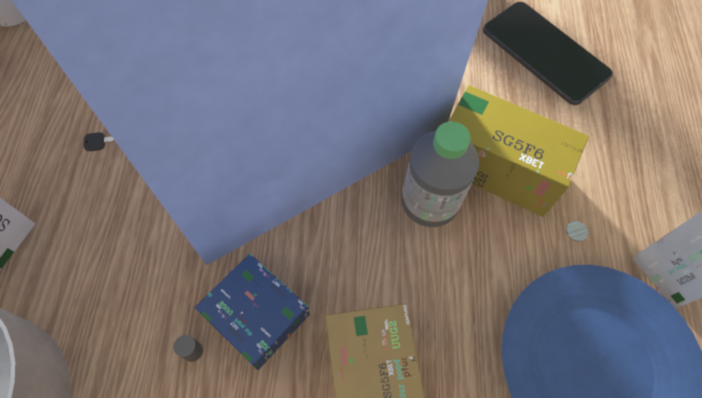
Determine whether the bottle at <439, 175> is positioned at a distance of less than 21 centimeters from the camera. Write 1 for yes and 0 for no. 0
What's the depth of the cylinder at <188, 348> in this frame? About 47.2 centimeters
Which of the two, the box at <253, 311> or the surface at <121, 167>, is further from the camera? The surface at <121, 167>
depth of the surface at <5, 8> About 63.7 centimeters
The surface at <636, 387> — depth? About 48.8 centimeters
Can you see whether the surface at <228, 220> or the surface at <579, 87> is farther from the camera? The surface at <579, 87>
